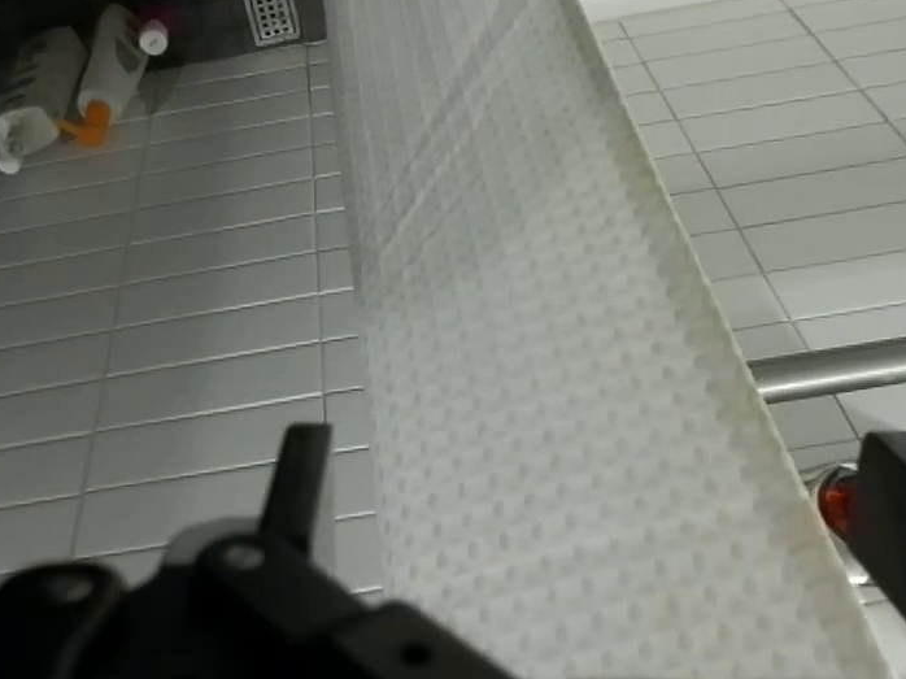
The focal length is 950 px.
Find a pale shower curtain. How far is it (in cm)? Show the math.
Location: (576, 410)
Opposite edges: (369, 403), (693, 252)
Span in pixels = √((693 − 369)² + (403 − 252)²) = 357 px
True span ≈ 11.1 cm
Distance = focal length × true span / span in pixels = 950 × 11.1 / 357 = 29.5 cm
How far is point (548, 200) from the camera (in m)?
0.33
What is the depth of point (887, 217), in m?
1.02
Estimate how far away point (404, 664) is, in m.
0.09
